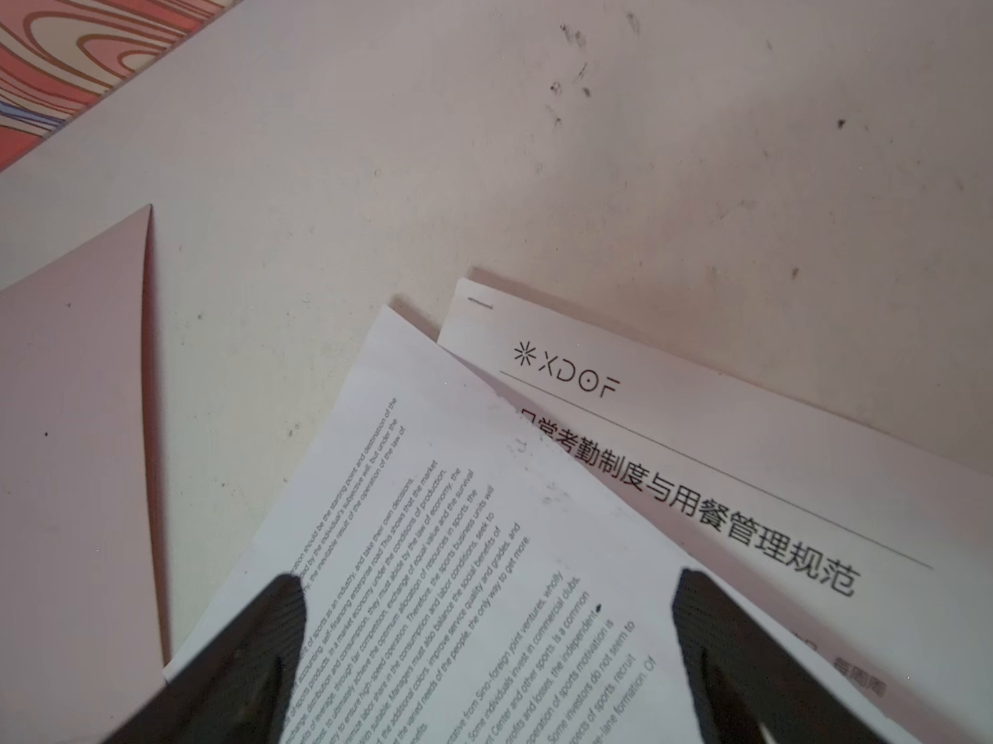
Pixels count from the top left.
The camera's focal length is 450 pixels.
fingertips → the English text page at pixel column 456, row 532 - 10.0 cm
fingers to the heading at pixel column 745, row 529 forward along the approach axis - 4.5 cm
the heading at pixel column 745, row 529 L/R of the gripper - right
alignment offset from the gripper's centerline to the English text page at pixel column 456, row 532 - left by 1.0 cm, down by 6.6 cm
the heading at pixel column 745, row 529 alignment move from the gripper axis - right by 8.9 cm, down by 3.3 cm
